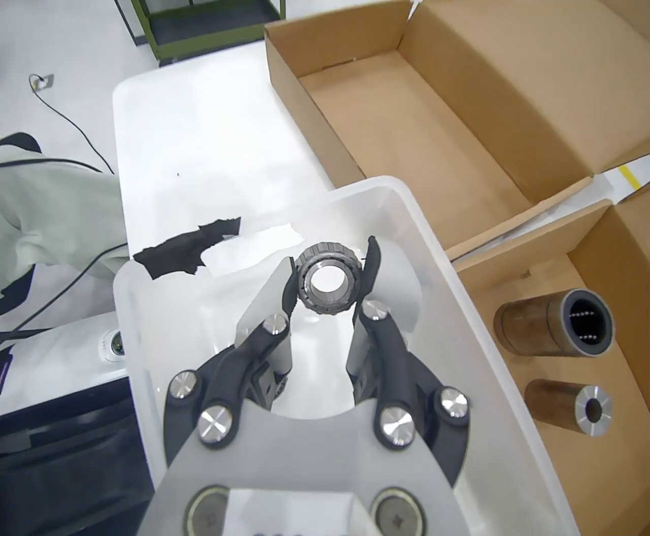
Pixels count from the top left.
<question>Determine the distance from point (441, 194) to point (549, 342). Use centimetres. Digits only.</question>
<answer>17.1</answer>
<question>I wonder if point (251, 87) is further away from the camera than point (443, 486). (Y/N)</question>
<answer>Y.</answer>
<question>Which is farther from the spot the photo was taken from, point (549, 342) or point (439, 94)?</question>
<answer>point (439, 94)</answer>
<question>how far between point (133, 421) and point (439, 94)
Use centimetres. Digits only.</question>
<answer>78.5</answer>
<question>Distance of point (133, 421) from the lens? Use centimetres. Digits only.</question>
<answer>46.1</answer>
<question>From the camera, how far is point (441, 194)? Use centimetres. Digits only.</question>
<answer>26.8</answer>
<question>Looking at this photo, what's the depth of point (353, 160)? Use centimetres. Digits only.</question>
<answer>20.1</answer>
